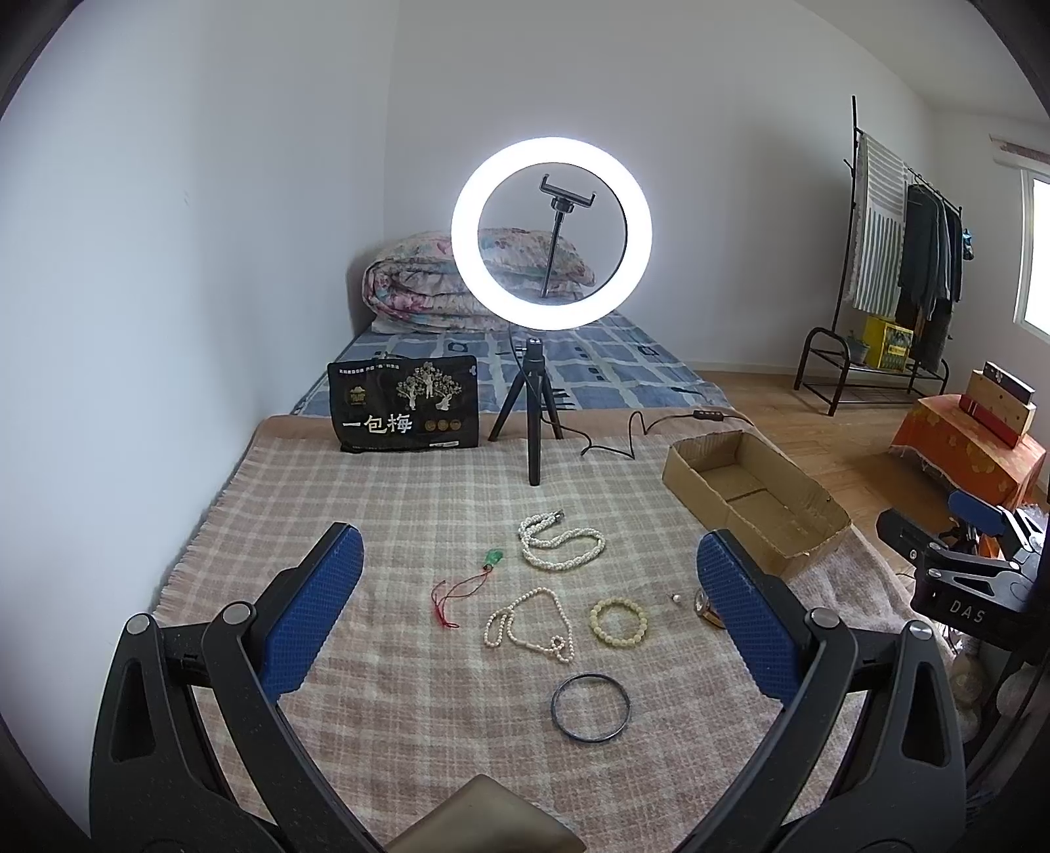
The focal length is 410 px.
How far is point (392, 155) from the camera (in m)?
1.378
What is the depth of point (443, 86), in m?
1.263
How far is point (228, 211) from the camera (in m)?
0.453
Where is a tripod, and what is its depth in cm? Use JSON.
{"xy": [533, 365], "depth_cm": 57.2}
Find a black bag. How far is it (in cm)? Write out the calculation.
Position in the image: (388, 404)
Edge pixels: (402, 358), (405, 449)
Size in pixels = √((405 - 402)² + (449 - 358)²) = 91 px
Actual size ≈ 14.2 cm
Distance = focal length · actual size / size in pixels = 410 · 14.2 / 91 = 64.0 cm
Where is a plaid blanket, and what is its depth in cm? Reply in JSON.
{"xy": [402, 709], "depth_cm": 26.3}
